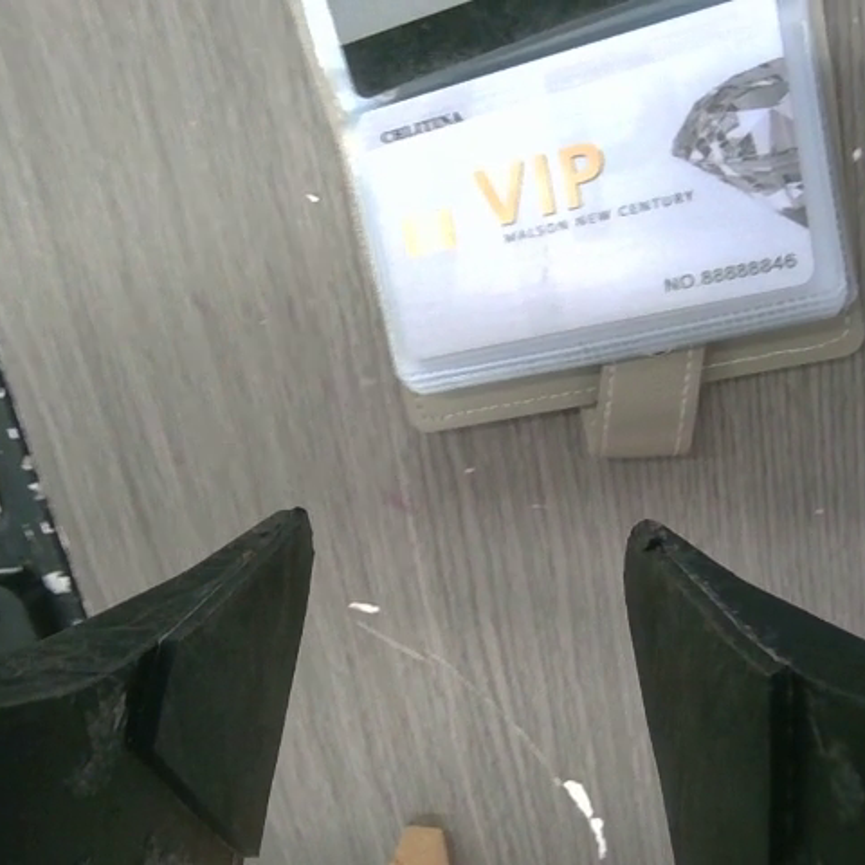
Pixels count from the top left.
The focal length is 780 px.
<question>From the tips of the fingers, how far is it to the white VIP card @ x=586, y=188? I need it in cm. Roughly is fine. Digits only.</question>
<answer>7</answer>
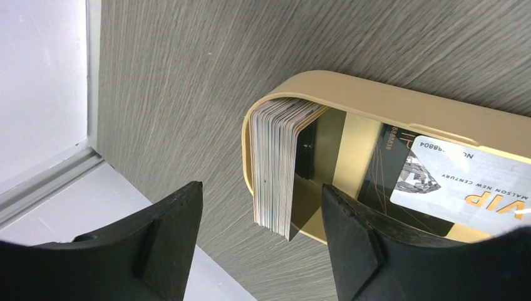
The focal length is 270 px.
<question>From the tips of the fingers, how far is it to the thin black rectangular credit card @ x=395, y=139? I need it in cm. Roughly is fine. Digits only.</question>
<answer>8</answer>
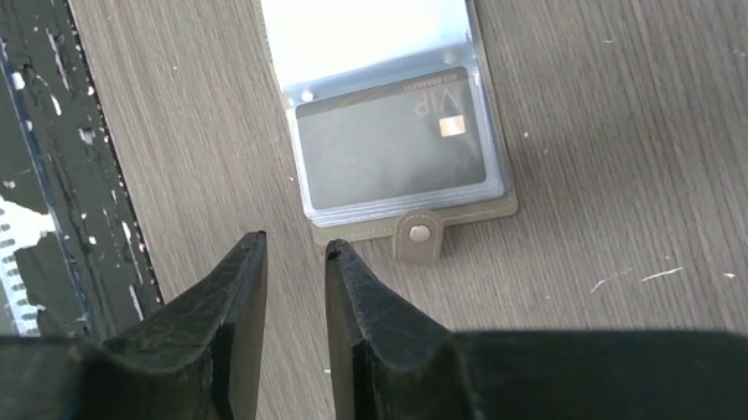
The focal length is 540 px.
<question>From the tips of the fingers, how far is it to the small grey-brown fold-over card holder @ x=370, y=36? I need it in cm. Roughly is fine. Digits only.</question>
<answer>14</answer>
